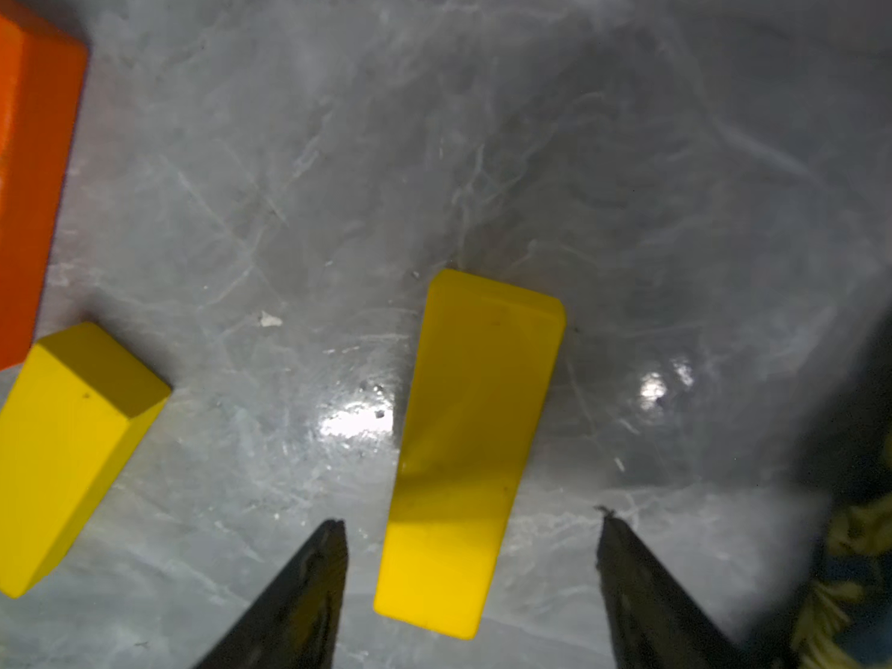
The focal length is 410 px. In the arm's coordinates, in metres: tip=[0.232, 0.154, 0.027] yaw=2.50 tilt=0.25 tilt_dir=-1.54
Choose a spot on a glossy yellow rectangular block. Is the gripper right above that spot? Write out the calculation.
Glossy yellow rectangular block: pixel (471, 436)
Going straight down, the gripper lands at: (460, 530)
Error right in the picture ≈ 0.003 m
Error up in the picture ≈ 0.025 m
Picture right, in the arm's axes = (cos(yaw), sin(yaw)) = (cos(2.50), sin(2.50)) = (-0.801, 0.598)
Picture up, in the arm's axes = (-sin(yaw), cos(yaw)) = (-0.598, -0.801)
Move = error right × picture right + error up × picture up = 0.003 × (-0.801, 0.598) + 0.025 × (-0.598, -0.801) = (-0.017, -0.018) m
New position = tip + move = (0.232, 0.154) + (-0.017, -0.018) = (0.215, 0.136) m
Distance to move = √((-0.017)² + (-0.018)²) = 0.025 m
Lined up (within 0.02 m)? 0.025 ≥ 0.02, so no
